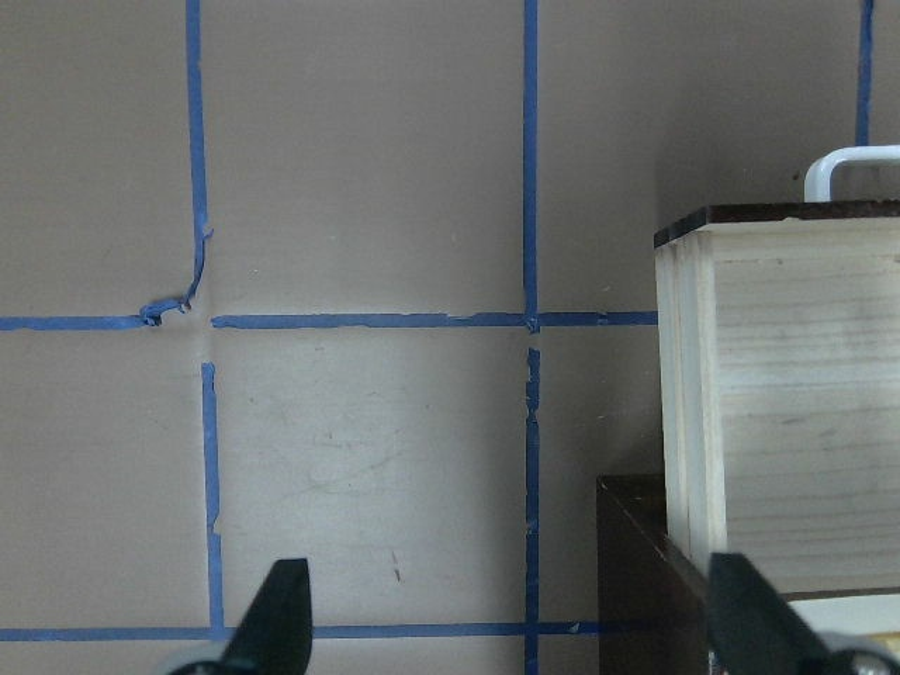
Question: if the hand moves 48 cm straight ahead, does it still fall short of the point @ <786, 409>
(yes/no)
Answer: No

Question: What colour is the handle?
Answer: White

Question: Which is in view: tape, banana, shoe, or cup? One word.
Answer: Tape

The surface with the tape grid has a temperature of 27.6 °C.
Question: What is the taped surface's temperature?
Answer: 27.6 °C

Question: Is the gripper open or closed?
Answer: The gripper is open.

